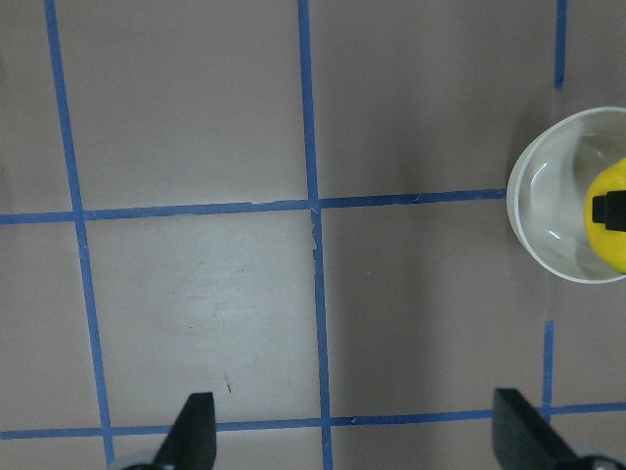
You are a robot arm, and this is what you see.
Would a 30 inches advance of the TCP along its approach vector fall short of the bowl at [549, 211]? no
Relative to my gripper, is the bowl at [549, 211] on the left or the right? For the bowl at [549, 211], it's right.
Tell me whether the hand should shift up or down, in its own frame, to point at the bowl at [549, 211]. It's up in the gripper's frame.
